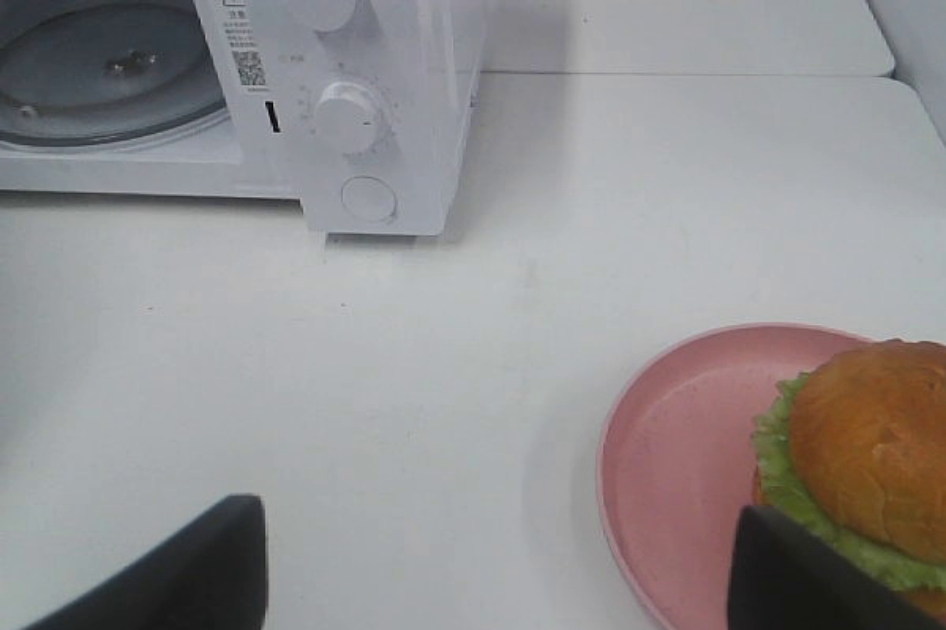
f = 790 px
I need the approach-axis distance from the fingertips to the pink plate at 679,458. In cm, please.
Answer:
24.9 cm more.
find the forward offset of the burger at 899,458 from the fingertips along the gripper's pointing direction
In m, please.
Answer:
Close to 0.130 m.
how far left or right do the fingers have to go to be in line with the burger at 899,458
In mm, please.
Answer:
It's 133 mm to the right.
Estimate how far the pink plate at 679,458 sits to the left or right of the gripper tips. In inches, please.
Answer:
About 3.6 in to the right, I think.
